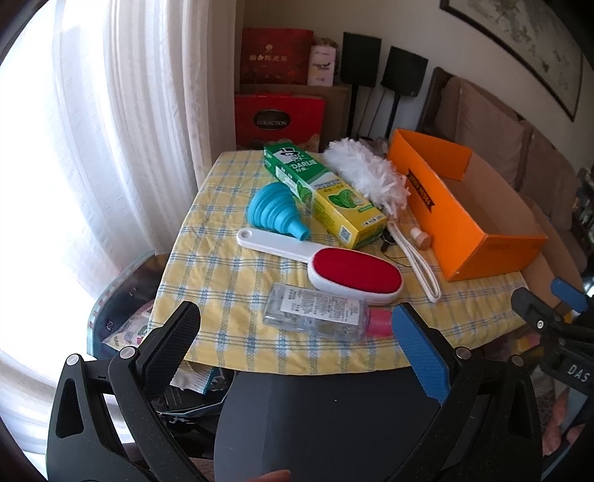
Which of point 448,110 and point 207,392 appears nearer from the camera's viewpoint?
point 207,392

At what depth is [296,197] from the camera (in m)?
0.344

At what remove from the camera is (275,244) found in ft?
0.849

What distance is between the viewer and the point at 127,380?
0.155ft

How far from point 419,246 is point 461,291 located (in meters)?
0.089

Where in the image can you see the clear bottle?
(316, 310)

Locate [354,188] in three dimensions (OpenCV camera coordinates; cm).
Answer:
(8.2, -6.9, 30.1)

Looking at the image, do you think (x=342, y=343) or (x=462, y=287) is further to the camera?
(x=462, y=287)

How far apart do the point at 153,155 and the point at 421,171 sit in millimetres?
474

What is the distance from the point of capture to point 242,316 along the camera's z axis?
0.213 m

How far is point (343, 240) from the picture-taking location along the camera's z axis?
0.275 meters

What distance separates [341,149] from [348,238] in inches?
6.69

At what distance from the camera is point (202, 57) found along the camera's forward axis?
0.276 metres

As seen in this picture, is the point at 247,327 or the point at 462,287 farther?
the point at 462,287

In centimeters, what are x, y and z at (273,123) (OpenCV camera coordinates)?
(-6.7, -36.0, 64.3)

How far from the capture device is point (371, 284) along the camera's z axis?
0.721 feet

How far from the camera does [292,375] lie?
190 millimetres

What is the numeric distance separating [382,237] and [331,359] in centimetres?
18.0
